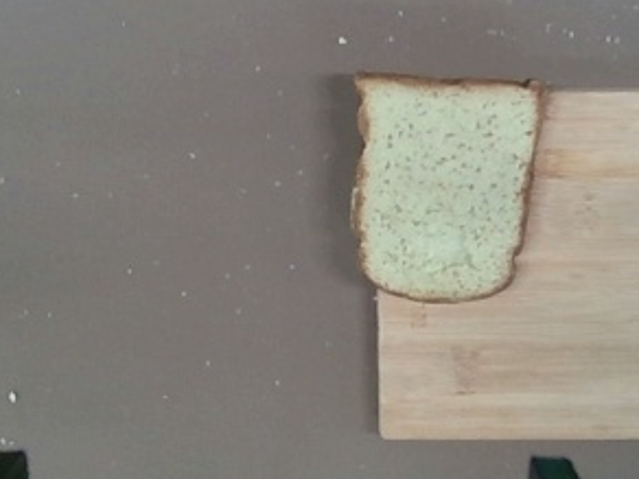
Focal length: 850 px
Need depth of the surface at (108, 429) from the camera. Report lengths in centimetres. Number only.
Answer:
61.8
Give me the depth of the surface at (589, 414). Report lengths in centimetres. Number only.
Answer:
58.0
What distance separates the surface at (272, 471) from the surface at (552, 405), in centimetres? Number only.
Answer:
20.3
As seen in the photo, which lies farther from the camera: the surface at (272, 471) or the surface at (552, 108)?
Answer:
surface at (272, 471)
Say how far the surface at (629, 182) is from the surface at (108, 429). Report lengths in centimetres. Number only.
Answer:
39.6
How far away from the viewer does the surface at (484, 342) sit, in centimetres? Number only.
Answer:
56.8
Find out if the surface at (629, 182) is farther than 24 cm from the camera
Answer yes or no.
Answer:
Yes.
